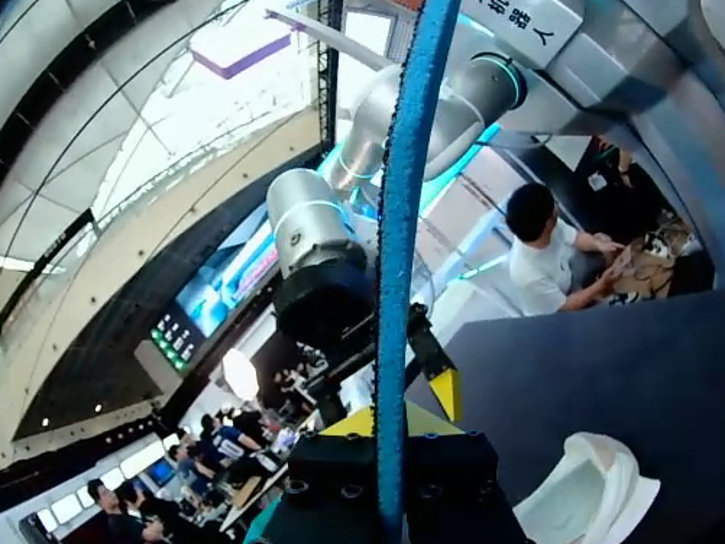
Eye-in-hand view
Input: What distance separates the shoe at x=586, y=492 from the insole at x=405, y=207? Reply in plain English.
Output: In the real scene, the shoe at x=586, y=492 and the insole at x=405, y=207 are separated by 290 mm, point to point.
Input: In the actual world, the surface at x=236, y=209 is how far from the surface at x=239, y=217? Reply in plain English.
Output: The real-world distance between the surface at x=236, y=209 and the surface at x=239, y=217 is approximately 308 mm.
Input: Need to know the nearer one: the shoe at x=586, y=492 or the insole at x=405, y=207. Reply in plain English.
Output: Between the shoe at x=586, y=492 and the insole at x=405, y=207, the one closer to the camera is the insole.
